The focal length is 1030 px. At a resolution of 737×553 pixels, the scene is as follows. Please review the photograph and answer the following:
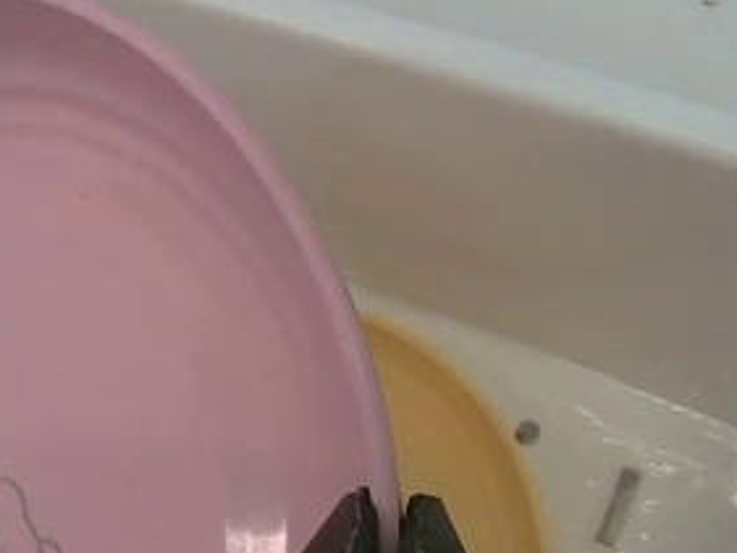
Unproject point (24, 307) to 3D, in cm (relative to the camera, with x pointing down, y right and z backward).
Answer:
(0.6, -6.1, -18.7)

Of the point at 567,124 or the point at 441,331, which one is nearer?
the point at 567,124

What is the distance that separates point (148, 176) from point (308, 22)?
10.3 cm

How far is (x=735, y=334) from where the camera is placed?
11.46 inches

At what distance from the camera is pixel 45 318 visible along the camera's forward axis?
0.185 m

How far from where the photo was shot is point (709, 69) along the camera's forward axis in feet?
1.410

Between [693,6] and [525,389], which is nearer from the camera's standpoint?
[525,389]

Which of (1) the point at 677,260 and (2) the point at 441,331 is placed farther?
(2) the point at 441,331

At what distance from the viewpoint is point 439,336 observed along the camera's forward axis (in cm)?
37.8

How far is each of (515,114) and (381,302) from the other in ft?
0.473

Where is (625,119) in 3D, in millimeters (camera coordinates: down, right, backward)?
(-36, 60, -241)

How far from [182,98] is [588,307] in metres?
0.187

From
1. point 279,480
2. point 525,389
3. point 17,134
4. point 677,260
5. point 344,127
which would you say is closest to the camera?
point 279,480

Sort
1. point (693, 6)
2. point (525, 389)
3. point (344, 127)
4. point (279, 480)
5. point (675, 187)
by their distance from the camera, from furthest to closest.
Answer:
1. point (693, 6)
2. point (525, 389)
3. point (344, 127)
4. point (675, 187)
5. point (279, 480)

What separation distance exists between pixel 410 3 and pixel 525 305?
185 millimetres

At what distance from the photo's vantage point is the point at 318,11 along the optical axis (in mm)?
270

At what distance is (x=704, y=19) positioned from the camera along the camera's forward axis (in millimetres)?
441

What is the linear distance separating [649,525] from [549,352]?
7.1 cm

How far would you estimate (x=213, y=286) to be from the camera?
0.564 feet

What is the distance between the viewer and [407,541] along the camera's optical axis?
12.0cm

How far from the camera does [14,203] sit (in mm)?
192

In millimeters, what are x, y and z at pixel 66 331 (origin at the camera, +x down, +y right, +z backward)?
(10, -52, -183)

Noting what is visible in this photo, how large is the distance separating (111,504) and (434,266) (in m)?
0.195
